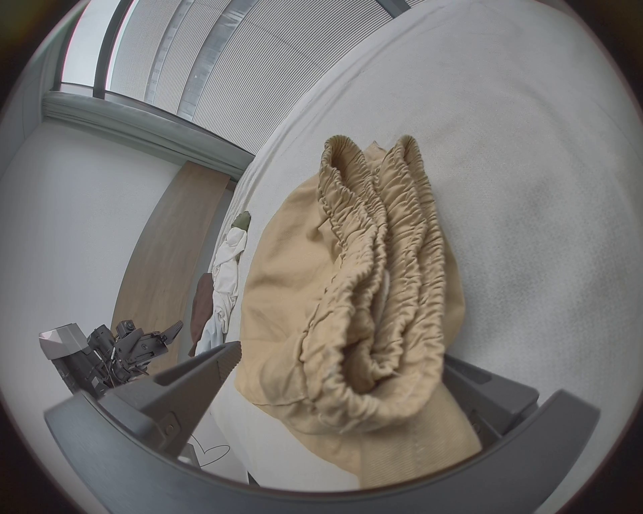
estimated depth of pixel (x=467, y=292) - 0.08 m
pixel (x=230, y=408) distance from lens - 0.26 m
3D distance between pixel (x=194, y=322) and pixel (x=395, y=190) - 0.72 m
distance from camera to pixel (x=271, y=193) - 0.40 m
